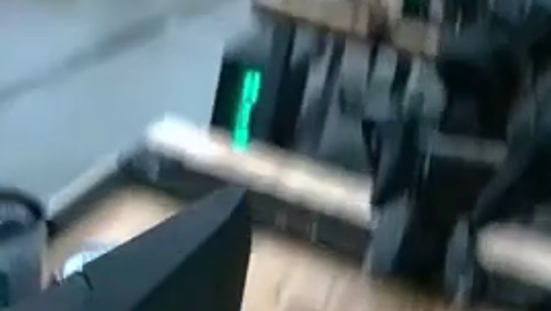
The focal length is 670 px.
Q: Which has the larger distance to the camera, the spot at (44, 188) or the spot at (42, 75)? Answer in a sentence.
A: Of the spot at (44, 188) and the spot at (42, 75), the more remote from the camera is the spot at (42, 75).
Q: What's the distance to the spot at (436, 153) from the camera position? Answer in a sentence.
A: In this image, the depth of the spot at (436, 153) is roughly 49 cm.
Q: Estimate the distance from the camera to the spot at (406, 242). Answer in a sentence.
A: From the viewpoint of this photo, the spot at (406, 242) is 75 cm away.
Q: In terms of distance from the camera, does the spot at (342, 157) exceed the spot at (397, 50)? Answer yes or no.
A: Yes.
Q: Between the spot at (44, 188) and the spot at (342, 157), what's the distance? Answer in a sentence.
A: The 3D distance between the spot at (44, 188) and the spot at (342, 157) comes to 110 cm.
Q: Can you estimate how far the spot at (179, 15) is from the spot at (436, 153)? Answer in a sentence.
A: A string stretched from the spot at (436, 153) to the spot at (179, 15) would measure 388 cm.
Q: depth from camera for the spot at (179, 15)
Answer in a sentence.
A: The distance from the camera to the spot at (179, 15) is 421 cm.
